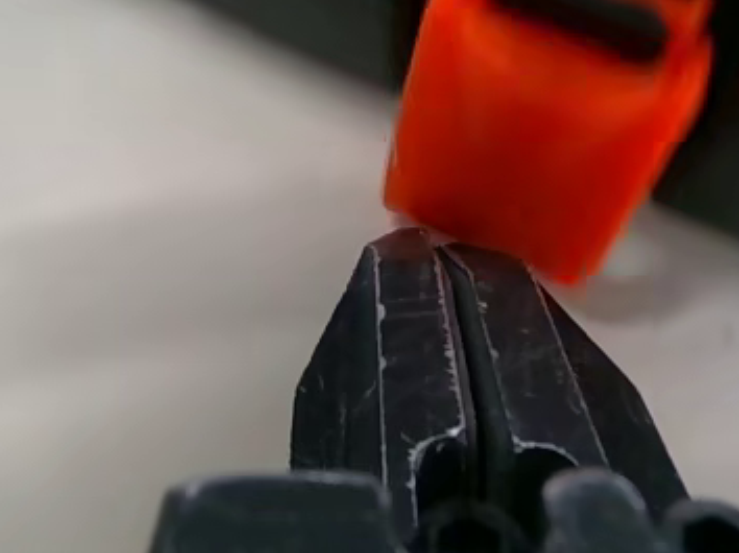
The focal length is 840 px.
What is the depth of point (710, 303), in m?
0.105
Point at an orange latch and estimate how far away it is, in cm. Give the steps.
Pixel: (560, 69)
Edges: (416, 49), (673, 147)
Apparent span = sqrt((673 - 416)^2 + (147 - 49)^2) = 275 px
True span: about 2.7 cm
Depth = focal length * true span / apparent span = 840 * 2.7 / 275 = 8.2 cm
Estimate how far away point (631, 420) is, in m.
0.065
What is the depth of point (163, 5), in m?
0.126
